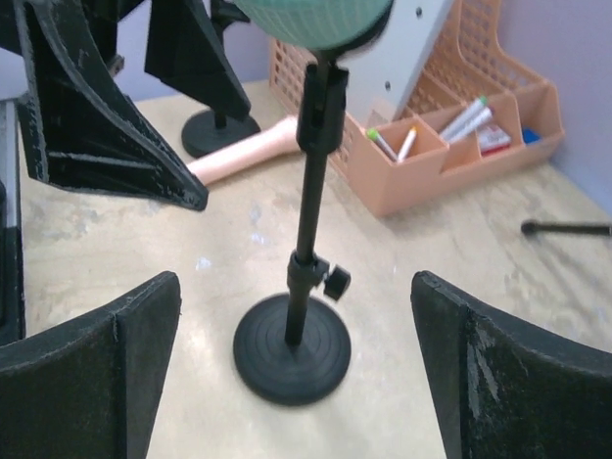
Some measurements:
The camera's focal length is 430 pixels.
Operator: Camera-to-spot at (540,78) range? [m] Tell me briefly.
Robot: Somewhere near 0.619m.
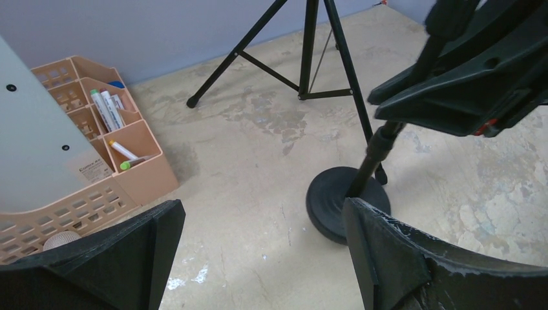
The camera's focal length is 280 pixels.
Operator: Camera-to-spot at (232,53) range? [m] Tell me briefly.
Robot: Somewhere near 0.471m.
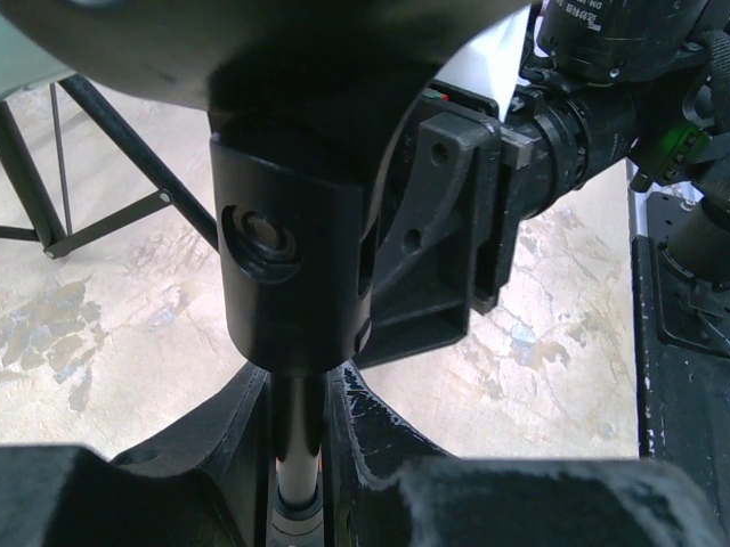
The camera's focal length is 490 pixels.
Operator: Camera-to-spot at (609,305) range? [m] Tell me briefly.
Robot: Somewhere near 0.440m.
